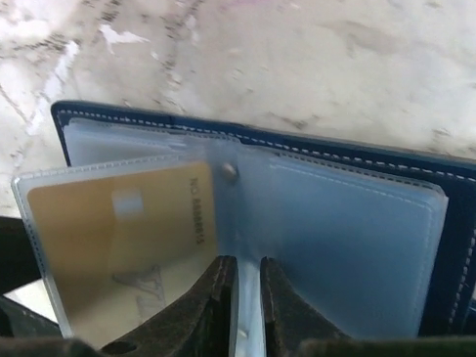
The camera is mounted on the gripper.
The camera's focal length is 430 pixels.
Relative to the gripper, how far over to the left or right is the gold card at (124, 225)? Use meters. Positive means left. 0.038
